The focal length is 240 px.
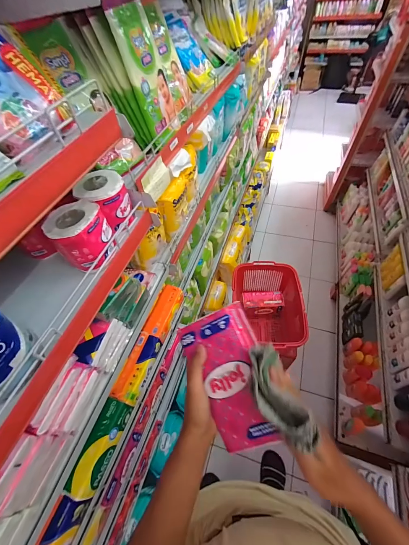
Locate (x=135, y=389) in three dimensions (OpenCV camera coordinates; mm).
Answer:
(-176, 298, 609)

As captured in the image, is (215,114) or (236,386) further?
(215,114)

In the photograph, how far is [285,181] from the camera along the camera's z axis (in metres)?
2.43

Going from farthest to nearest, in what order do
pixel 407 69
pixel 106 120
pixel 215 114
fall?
pixel 407 69
pixel 215 114
pixel 106 120

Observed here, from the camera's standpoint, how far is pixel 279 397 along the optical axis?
11.18 inches

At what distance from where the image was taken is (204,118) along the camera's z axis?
75.6 cm

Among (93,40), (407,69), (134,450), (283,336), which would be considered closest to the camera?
(93,40)

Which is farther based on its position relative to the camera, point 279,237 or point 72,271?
point 279,237

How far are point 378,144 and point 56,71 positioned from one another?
2.04m

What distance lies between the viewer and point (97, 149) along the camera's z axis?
0.37 m

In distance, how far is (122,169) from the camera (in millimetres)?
522

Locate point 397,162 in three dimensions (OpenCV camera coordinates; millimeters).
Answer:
(1079, -618, 1352)

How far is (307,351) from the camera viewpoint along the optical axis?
1.55m

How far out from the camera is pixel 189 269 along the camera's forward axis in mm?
967

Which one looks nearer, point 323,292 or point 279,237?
point 323,292

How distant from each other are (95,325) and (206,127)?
26.11 inches

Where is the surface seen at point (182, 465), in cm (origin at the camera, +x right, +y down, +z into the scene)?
(-2.9, 25.7, 31.7)

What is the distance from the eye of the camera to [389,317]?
3.563 ft

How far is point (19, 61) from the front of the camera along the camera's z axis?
295 mm

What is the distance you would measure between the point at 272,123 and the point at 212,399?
272.2 centimetres

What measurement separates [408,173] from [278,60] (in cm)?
171.6

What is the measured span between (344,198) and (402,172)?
617 millimetres

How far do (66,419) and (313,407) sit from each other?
1196mm
